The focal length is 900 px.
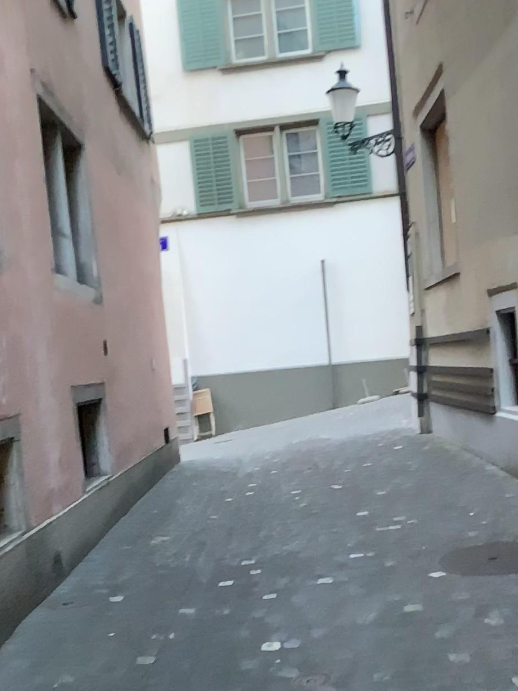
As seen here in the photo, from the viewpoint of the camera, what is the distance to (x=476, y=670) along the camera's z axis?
3534mm

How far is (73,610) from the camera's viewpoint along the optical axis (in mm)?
4873

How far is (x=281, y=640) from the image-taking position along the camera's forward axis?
4208mm

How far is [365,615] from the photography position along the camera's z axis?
173 inches
